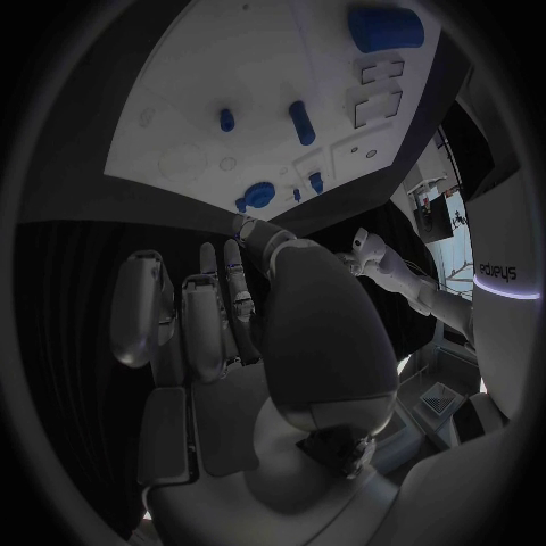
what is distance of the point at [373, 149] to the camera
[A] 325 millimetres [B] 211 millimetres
B
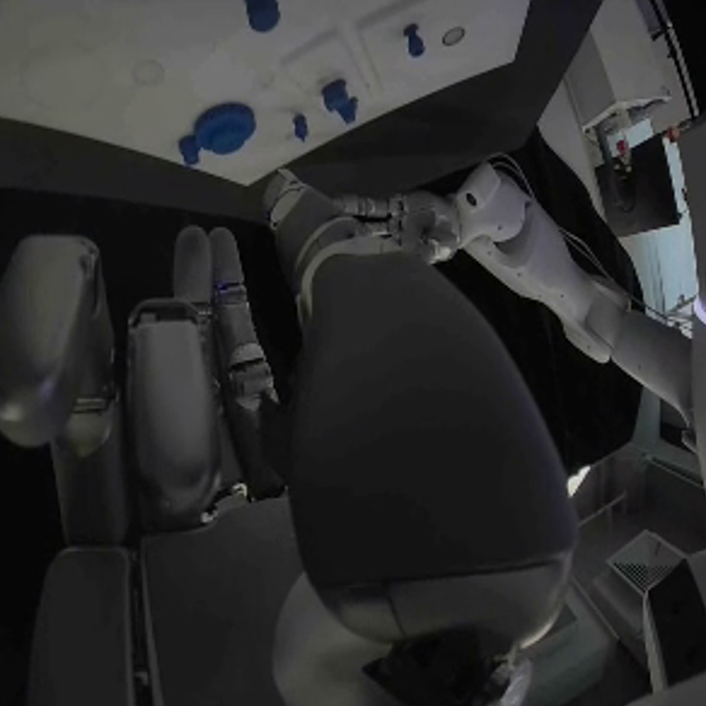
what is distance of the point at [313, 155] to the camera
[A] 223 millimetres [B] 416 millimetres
B
